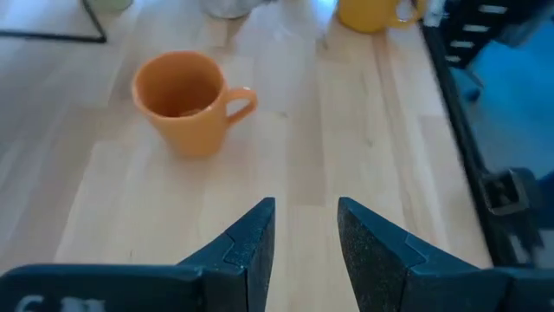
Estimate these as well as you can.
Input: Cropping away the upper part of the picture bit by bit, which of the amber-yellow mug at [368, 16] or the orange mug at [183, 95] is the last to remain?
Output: the orange mug
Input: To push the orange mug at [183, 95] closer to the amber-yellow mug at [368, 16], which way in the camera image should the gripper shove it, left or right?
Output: right
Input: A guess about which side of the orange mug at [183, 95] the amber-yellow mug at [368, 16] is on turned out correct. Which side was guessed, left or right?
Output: right
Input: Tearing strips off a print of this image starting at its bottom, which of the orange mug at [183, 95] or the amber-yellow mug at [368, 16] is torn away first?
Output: the orange mug
